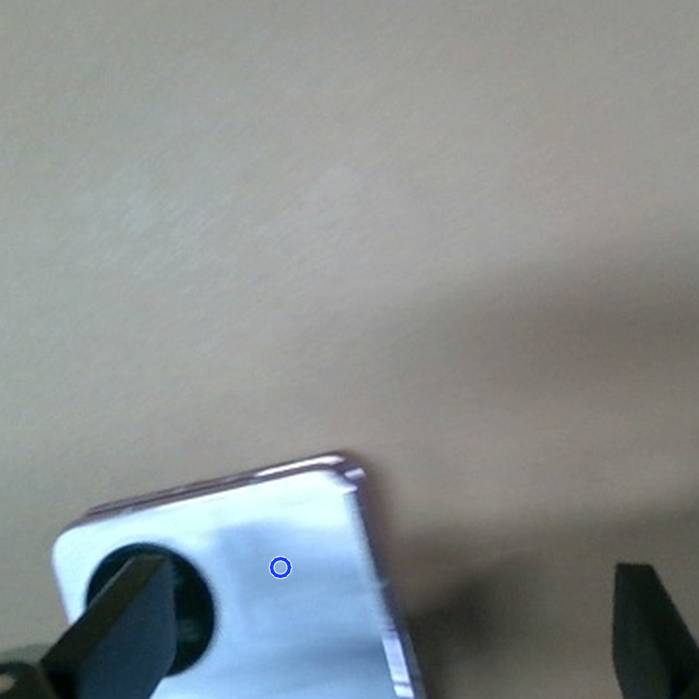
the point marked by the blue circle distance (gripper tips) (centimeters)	3.2
